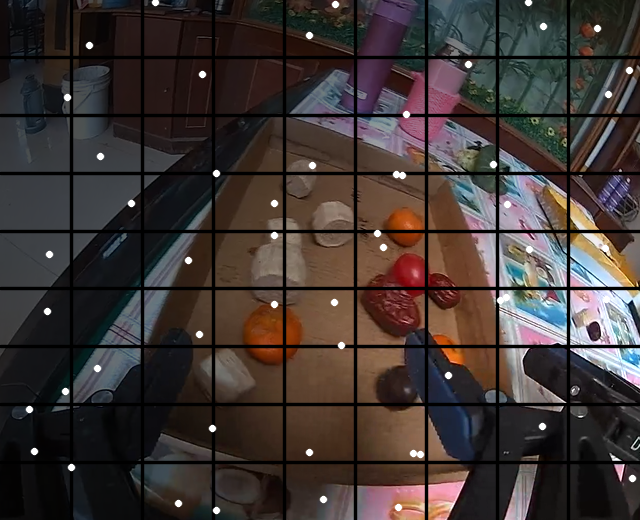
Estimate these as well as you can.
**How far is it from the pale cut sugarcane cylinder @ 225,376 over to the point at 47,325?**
Around 11.1 cm

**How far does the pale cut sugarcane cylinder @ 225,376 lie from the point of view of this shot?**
Around 13.4 cm

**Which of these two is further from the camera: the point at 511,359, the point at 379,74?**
The point at 379,74

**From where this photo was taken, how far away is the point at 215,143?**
Around 30.4 cm

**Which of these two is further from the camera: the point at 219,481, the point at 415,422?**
The point at 415,422

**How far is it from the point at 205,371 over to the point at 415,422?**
Around 12.7 cm

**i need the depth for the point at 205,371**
Around 13.4 cm

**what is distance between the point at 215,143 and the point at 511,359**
Around 35.7 cm

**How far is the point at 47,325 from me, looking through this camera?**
Around 12.8 cm

